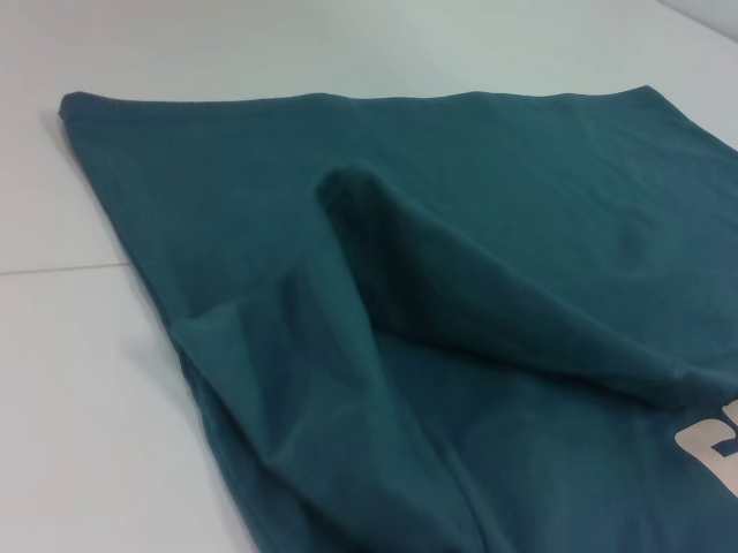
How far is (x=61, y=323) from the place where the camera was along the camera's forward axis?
0.970 feet

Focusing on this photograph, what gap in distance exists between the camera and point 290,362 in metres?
0.299

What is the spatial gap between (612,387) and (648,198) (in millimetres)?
220

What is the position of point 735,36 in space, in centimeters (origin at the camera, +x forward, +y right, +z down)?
(96.8, 51.0, -33.6)

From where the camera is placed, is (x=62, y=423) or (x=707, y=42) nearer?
(x=62, y=423)

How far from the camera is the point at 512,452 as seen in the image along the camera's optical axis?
28.5 centimetres

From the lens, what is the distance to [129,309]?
311 mm

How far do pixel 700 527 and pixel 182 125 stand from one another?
0.356m

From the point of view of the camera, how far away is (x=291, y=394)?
284 mm

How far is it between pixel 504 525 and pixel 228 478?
0.331 feet

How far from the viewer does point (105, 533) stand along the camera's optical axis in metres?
0.227

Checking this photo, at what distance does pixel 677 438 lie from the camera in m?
0.314

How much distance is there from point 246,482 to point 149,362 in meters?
0.071

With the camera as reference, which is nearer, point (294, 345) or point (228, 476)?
point (228, 476)

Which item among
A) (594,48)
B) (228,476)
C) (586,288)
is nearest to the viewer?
(228,476)

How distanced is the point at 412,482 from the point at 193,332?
11.0cm

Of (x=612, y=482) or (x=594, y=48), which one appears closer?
(x=612, y=482)

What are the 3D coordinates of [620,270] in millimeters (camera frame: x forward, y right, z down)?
(417, 153, -7)

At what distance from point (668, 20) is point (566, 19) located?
0.215m

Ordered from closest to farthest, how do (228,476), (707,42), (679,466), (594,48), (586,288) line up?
(228,476), (679,466), (586,288), (594,48), (707,42)

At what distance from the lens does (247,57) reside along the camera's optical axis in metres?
0.571

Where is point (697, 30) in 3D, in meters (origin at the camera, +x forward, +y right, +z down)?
(0.985, 0.465, -0.349)

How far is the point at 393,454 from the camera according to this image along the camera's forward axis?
10.52 inches
